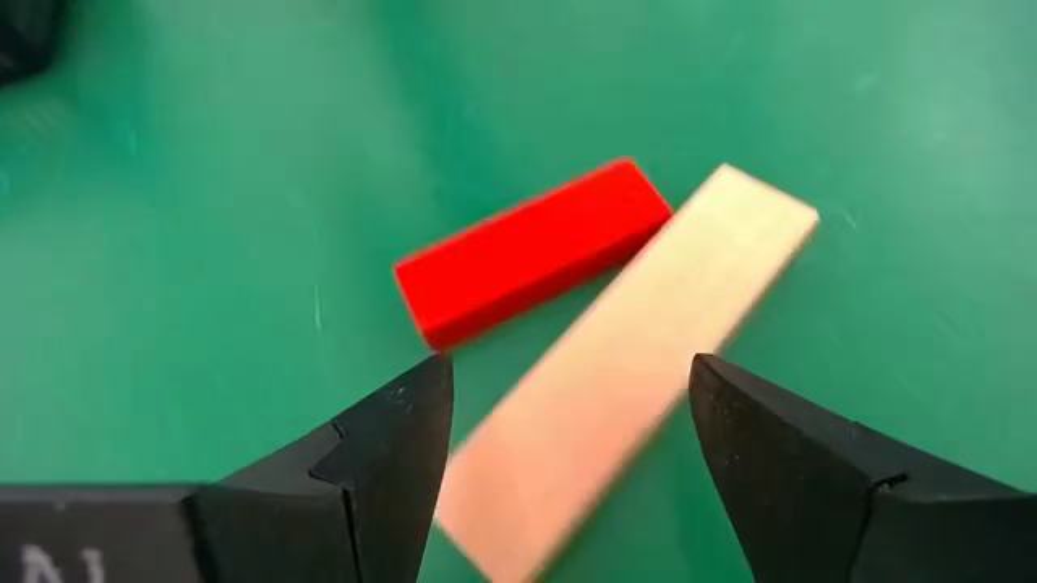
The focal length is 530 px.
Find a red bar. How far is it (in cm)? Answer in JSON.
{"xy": [527, 253], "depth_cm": 14.2}
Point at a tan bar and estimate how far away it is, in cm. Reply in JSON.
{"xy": [538, 462], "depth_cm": 11.5}
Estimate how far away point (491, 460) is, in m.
0.117
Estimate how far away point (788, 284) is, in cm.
14.2
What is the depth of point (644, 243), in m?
0.146
